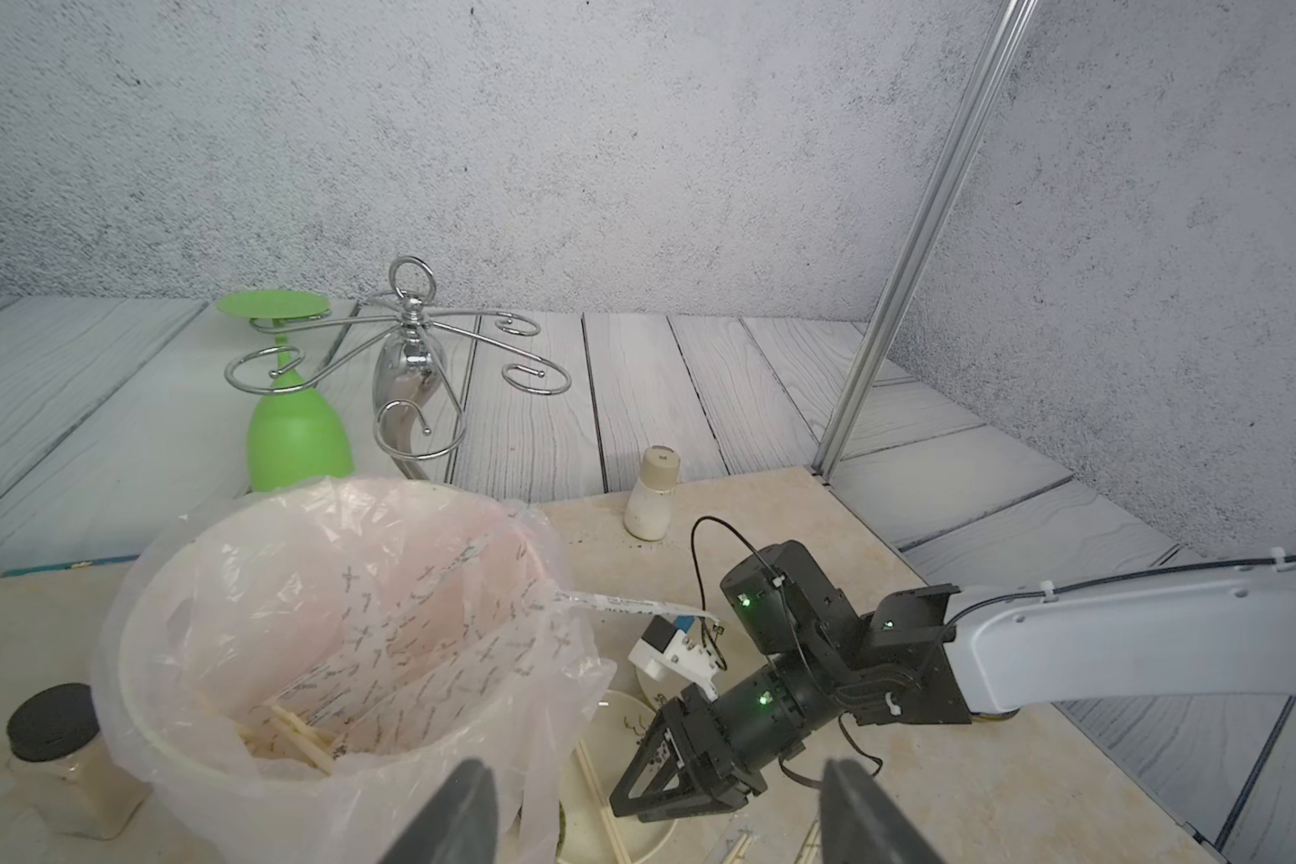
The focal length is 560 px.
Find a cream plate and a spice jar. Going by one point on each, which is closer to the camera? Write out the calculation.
Cream plate: pixel (620, 721), depth ≈ 52.3 cm
Spice jar: pixel (84, 794), depth ≈ 35.1 cm
Depths: 35.1 < 52.3
Closer: spice jar
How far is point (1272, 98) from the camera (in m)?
0.54
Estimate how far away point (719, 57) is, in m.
0.58
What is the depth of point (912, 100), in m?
0.72
